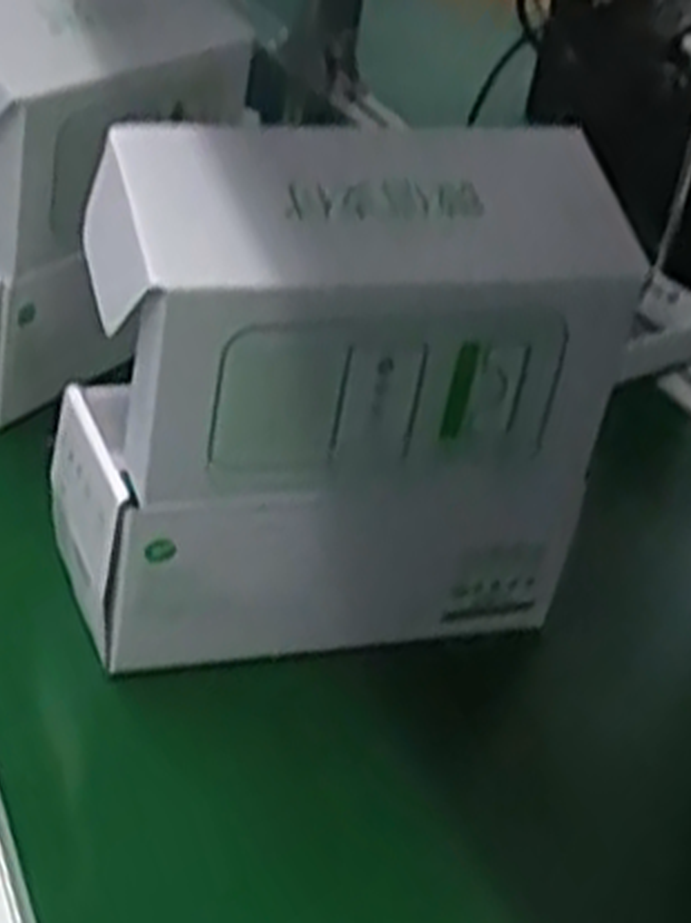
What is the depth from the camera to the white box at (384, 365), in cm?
55.0
